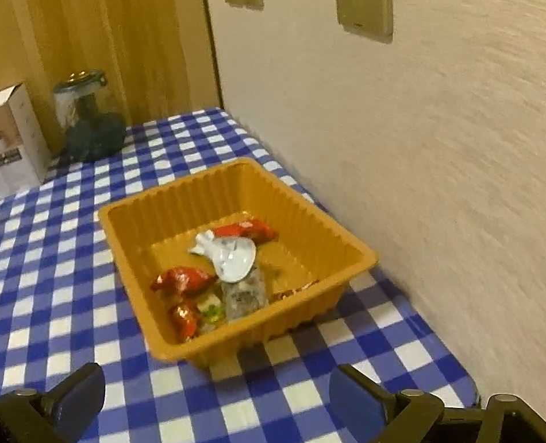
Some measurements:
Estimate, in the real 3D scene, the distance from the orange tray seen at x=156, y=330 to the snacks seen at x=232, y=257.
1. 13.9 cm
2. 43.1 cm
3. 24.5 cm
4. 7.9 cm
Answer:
1.
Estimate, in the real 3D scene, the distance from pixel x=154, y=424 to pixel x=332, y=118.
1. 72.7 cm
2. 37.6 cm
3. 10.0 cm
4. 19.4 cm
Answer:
2.
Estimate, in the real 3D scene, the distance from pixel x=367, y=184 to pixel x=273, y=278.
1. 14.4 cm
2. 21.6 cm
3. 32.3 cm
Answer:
1.
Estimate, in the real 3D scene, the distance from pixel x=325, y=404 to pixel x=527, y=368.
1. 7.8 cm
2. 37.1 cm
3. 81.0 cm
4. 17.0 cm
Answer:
4.
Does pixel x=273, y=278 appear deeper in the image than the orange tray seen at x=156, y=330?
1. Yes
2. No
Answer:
1.
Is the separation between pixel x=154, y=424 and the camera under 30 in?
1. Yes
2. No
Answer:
1.
